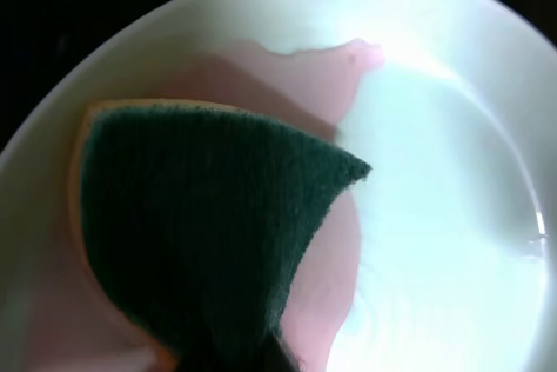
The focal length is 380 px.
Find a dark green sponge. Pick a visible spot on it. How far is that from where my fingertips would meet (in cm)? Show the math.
Where the fingertips would meet: pixel (232, 347), depth ≈ 9.5 cm
Dark green sponge: pixel (213, 184), depth ≈ 8.8 cm
Forward = object depth − fingertip depth = 8.8 − 9.5 = -0.7 cm
Right of the fingertips ≈ -0.4 cm
Down from the fingertips ≈ -4.0 cm
Total distance = √(forward² + right² + down²) = √((-0.7)² + (-0.4)² + (-4.0)²) = 4.1 cm
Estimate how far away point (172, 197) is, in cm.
8.9
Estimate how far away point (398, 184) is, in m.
0.112
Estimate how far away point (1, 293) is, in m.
0.090
